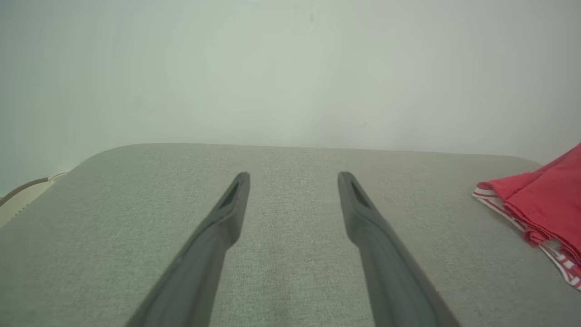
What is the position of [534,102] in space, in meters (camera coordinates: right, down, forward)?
(0.793, -0.229, 0.668)

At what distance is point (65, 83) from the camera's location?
49.1 centimetres

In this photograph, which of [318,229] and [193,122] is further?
[193,122]

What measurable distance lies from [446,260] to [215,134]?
0.561 m

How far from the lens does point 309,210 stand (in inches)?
11.00

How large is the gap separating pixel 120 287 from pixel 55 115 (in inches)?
24.30

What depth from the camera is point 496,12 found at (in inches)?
20.65

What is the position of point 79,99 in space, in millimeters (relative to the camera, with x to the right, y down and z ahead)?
(-520, -182, 512)

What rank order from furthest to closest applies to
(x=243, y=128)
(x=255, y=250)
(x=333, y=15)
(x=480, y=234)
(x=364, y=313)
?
(x=243, y=128) > (x=333, y=15) > (x=480, y=234) > (x=255, y=250) > (x=364, y=313)

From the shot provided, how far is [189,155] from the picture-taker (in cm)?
39.0

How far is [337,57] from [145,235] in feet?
1.789

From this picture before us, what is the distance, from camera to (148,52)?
485mm

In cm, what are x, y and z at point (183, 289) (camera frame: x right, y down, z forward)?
(-2.9, 3.1, 5.8)

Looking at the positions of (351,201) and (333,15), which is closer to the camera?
(351,201)

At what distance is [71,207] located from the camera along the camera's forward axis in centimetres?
26.0

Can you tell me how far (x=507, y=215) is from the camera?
30.9 centimetres

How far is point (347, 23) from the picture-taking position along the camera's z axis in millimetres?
508

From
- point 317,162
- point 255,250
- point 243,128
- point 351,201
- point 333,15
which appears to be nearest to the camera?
point 351,201

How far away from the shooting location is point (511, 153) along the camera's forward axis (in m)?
0.766

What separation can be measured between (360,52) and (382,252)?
0.593 m

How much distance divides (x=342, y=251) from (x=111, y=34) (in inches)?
25.09

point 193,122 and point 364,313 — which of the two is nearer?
point 364,313

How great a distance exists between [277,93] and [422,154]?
1.248 feet
